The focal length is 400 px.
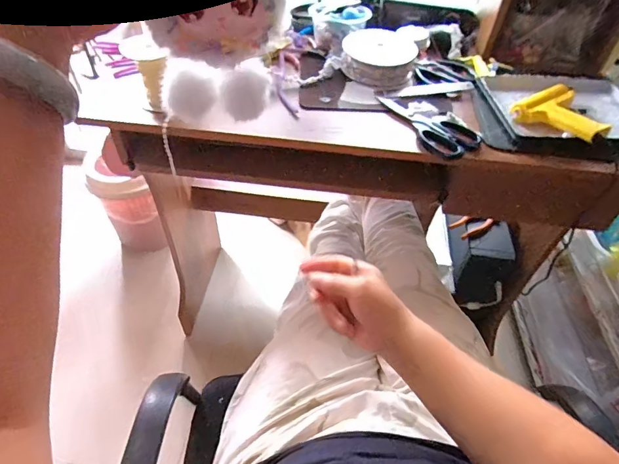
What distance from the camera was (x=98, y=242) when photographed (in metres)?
1.096

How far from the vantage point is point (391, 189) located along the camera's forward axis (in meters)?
0.688

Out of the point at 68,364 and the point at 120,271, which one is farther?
the point at 120,271

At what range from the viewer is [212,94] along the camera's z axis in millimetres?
292

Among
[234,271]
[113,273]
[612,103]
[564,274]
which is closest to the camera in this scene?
[612,103]

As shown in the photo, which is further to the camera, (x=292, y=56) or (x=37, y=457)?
(x=292, y=56)

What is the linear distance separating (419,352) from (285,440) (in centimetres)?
18.5

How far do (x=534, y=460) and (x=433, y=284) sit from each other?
0.307m

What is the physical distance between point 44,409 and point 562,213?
2.460ft

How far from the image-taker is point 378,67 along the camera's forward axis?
67.0 cm

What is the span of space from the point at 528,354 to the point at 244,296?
830 millimetres

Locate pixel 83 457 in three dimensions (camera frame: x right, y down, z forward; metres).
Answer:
(-0.493, 0.491, 0.879)

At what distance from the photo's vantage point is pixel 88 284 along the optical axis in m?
1.022

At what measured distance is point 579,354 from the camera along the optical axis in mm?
916

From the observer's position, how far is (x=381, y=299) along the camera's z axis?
0.397 meters

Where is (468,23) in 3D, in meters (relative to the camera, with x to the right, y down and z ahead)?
(0.329, -0.430, 0.833)

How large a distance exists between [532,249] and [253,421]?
2.161 ft

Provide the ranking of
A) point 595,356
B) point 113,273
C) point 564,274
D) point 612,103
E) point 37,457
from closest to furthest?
point 37,457
point 612,103
point 595,356
point 564,274
point 113,273

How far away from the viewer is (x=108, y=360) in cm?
100.4

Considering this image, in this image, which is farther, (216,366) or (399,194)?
(216,366)

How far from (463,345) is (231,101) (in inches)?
16.38

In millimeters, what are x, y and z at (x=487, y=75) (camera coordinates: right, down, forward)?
(320, -281, 723)

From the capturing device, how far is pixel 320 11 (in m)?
0.732
